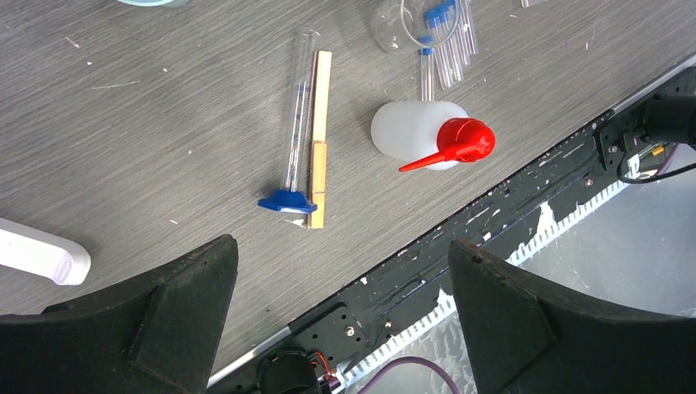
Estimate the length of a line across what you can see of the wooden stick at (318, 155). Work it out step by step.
Actual span ≈ 17.4 cm
Edge pixels: (315, 228), (324, 50)
Span in the image = √((324 - 315)² + (228 - 50)²) = 178 px
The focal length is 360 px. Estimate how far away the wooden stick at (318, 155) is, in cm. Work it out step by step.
Depth = focal length × actual span / span in the image = 360 × 17.4 / 178 = 35.2 cm
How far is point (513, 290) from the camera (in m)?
0.091
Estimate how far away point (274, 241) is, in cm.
37.7
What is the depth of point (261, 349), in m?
0.405
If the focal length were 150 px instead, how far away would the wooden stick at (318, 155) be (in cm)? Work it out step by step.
Depth = focal length × actual span / span in the image = 150 × 17.4 / 178 = 14.7 cm
